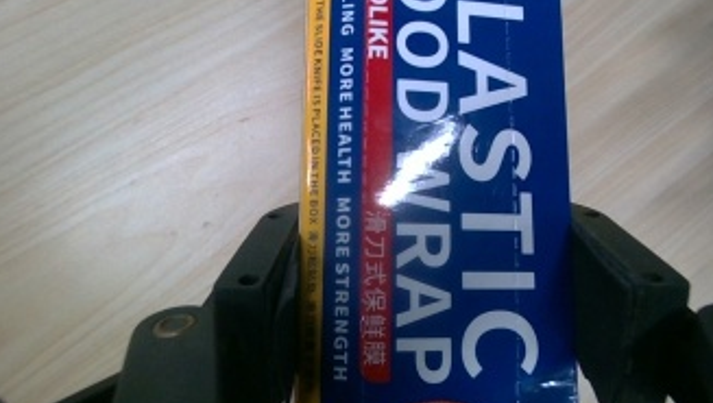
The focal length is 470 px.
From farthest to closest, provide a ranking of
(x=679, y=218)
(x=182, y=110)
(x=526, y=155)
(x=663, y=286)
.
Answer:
(x=679, y=218)
(x=182, y=110)
(x=526, y=155)
(x=663, y=286)

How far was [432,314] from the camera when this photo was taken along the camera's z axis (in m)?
0.086

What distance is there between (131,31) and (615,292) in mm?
218

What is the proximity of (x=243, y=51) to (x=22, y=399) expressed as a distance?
17.8 cm

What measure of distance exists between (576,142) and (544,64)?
17.2cm

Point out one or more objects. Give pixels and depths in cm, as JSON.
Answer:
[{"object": "box", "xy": [445, 197], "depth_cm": 9.1}]

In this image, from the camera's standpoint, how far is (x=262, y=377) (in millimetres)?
74

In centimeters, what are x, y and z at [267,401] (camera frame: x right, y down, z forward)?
(-1.4, 3.2, 7.5)

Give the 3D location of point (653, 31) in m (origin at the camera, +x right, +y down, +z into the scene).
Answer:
(0.169, -0.097, 0.259)

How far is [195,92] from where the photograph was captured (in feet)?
0.718

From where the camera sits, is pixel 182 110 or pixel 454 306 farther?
pixel 182 110

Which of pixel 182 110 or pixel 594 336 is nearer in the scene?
pixel 594 336

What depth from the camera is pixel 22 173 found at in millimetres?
207

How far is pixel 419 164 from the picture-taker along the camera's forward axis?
0.092 metres

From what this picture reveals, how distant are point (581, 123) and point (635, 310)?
0.680ft

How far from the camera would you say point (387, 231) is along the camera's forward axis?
89mm

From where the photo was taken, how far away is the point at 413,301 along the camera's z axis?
8.6 centimetres

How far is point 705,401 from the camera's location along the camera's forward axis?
0.061 m
